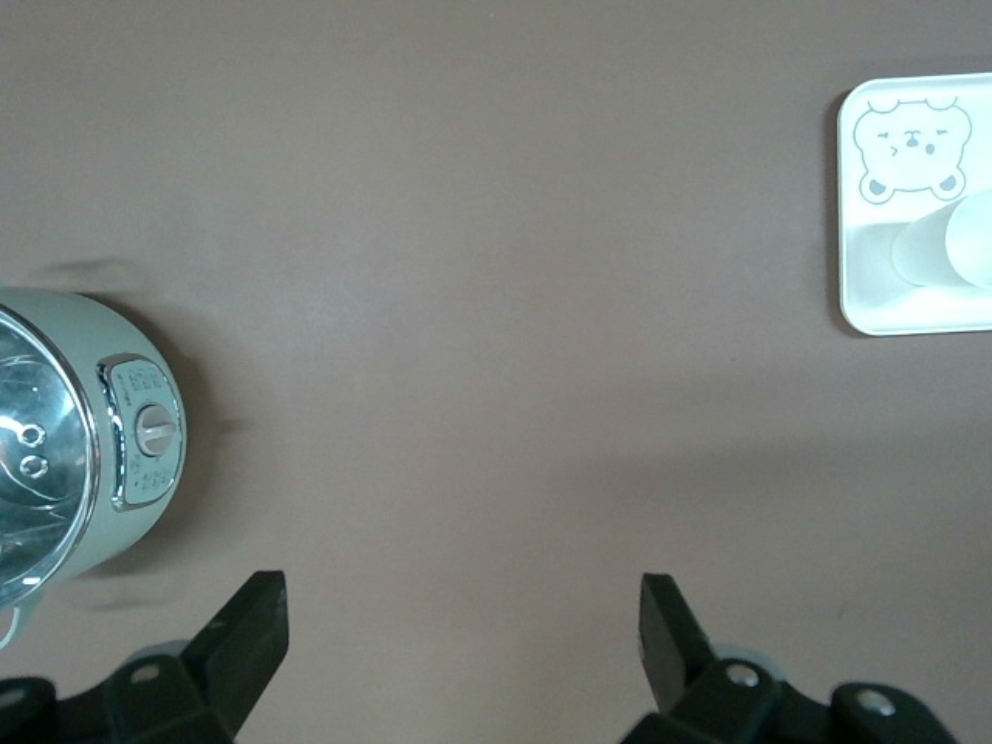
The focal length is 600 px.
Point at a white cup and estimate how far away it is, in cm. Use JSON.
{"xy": [941, 248], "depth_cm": 47.1}
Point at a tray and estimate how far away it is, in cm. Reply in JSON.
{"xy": [915, 135], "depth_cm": 52.5}
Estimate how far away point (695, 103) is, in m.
0.528
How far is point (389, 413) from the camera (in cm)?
54.9
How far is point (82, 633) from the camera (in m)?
0.566
